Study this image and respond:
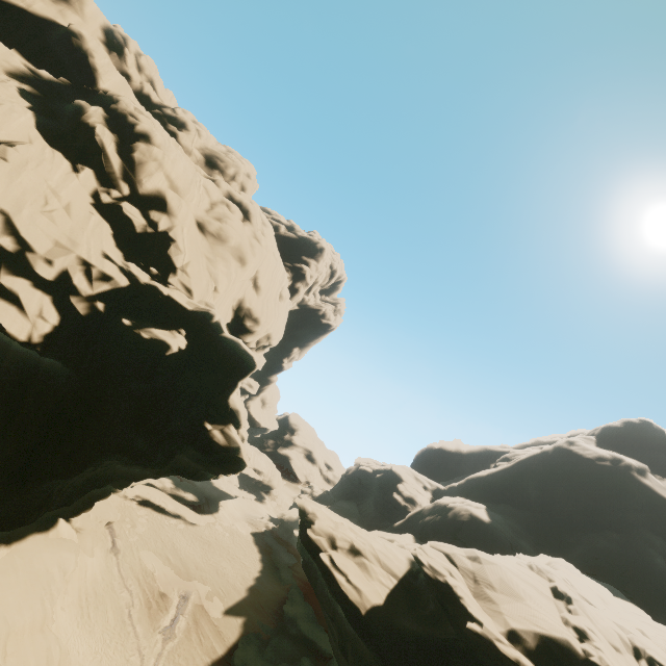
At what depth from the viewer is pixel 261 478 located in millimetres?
68000

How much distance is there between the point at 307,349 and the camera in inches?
2761

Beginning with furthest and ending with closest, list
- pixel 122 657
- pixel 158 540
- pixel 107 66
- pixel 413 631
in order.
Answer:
pixel 158 540 → pixel 107 66 → pixel 122 657 → pixel 413 631

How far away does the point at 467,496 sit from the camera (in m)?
50.7

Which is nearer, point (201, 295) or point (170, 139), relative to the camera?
point (201, 295)

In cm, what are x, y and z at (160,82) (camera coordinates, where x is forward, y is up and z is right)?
(3634, 2731, -1880)

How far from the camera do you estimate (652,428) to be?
5575 centimetres

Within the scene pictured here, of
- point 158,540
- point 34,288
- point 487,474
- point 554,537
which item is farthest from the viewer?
point 487,474

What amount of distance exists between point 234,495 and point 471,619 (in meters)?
40.3

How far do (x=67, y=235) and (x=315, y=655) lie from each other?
40.4 meters

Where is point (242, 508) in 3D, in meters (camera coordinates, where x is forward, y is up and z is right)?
(58.50, -30.80, -15.81)

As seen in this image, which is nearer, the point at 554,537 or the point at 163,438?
the point at 163,438

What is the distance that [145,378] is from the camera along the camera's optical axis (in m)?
14.3

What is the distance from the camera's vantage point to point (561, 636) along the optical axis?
599 inches

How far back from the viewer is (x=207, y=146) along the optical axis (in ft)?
116

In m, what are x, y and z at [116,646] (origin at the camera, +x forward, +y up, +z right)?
(25.33, -23.86, -16.50)

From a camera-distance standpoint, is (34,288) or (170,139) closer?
(34,288)

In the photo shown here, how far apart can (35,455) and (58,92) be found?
2558 centimetres

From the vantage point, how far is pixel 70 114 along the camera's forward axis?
21.5m

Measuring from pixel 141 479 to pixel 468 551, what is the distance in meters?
20.2

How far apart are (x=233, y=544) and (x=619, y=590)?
4344cm

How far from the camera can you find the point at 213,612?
32281mm

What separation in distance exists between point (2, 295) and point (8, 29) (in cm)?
2661
